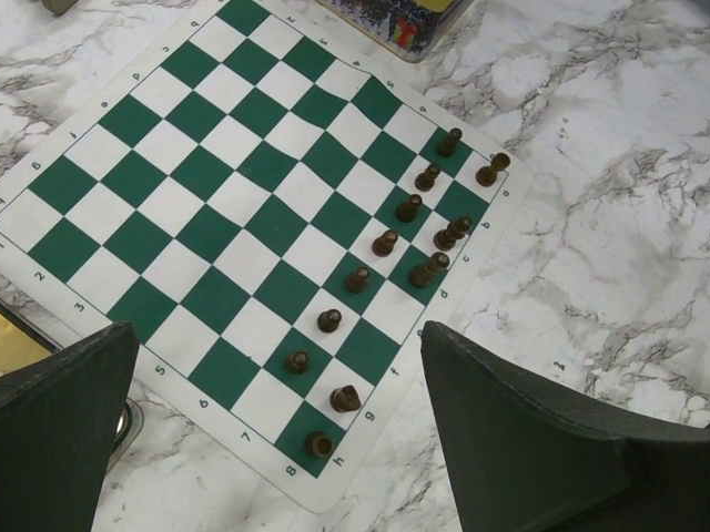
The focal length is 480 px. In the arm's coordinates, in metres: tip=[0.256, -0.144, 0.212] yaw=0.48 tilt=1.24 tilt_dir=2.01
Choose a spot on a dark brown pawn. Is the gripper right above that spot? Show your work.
Dark brown pawn: at (343, 398)
Where the gripper would land: (255, 399)
Gap right in the image ~ 0.055 m
Gap up in the image ~ -0.002 m
Image right, in the arm's axes = (cos(yaw), sin(yaw)) = (cos(0.48), sin(0.48)) = (0.887, 0.462)
Image up, in the arm's axes = (-sin(yaw), cos(yaw)) = (-0.462, 0.887)
Move = gap right * image right + gap up * image up = 0.055 * (0.887, 0.462) + (-0.002) * (-0.462, 0.887) = (0.050, 0.024) m
Target = tip + move = (0.256, -0.144) + (0.050, 0.024) = (0.306, -0.120) m
Length of the move = sqrt(0.050**2 + 0.024**2) = 0.055 m
Lined up (within 0.02 m)? 0.055 >= 0.02, so no
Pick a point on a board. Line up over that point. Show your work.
Board: at (186, 218)
Where the gripper would land: (255, 399)
Gap right in the image ~ -0.056 m
Gap up in the image ~ 0.133 m
Image right, in the arm's axes = (cos(yaw), sin(yaw)) = (cos(0.48), sin(0.48)) = (0.887, 0.462)
Image up, in the arm's axes = (-sin(yaw), cos(yaw)) = (-0.462, 0.887)
Move = gap right * image right + gap up * image up = -0.056 * (0.887, 0.462) + 0.133 * (-0.462, 0.887) = (-0.111, 0.092) m
Target = tip + move = (0.256, -0.144) + (-0.111, 0.092) = (0.145, -0.052) m
Length of the move = sqrt((-0.111)**2 + 0.092**2) = 0.144 m
Already lined up (within 0.02 m)? 0.144 >= 0.02, so no
